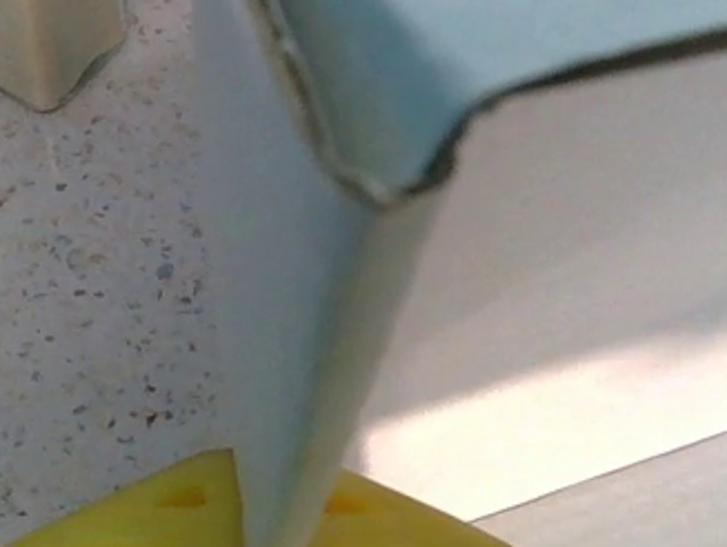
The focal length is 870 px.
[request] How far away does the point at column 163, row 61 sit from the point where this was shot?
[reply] Approximately 25.5 cm.
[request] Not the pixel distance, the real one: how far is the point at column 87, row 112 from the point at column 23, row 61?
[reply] Approximately 2.8 cm.
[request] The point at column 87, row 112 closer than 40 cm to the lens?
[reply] Yes.
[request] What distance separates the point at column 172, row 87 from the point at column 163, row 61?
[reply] Approximately 1.1 cm.
